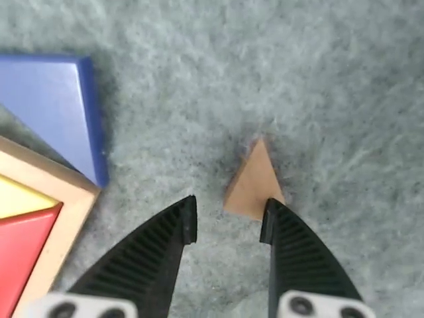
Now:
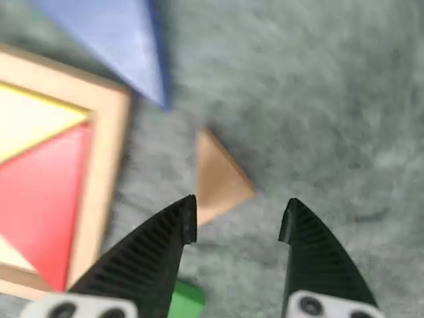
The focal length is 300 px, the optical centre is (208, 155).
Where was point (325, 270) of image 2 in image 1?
on the gripper
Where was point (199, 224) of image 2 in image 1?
hidden
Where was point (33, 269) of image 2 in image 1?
out of view
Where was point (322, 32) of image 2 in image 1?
[238, 130]
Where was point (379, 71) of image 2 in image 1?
[289, 166]
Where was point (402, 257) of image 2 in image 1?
out of view
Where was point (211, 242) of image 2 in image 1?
hidden
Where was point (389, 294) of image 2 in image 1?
out of view
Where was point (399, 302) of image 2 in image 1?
out of view
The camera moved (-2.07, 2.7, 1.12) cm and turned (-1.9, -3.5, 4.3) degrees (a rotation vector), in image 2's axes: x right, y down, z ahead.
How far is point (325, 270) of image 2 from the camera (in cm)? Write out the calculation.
In image 1: it moves with the camera, so can't triangulate
Depth by eye ≈ 8.6 cm
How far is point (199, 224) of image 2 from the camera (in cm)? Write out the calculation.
In image 1: hidden, so can't triangulate
Depth by eye ≈ 13.5 cm
